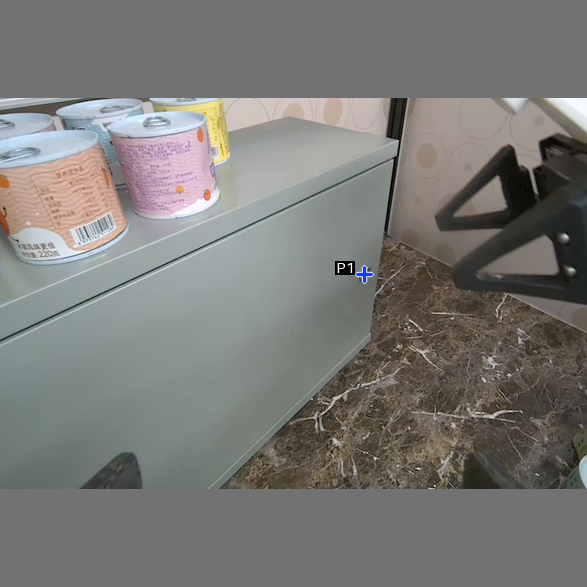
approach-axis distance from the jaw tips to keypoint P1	0.398 m.
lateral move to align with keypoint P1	Right: 0.102 m.
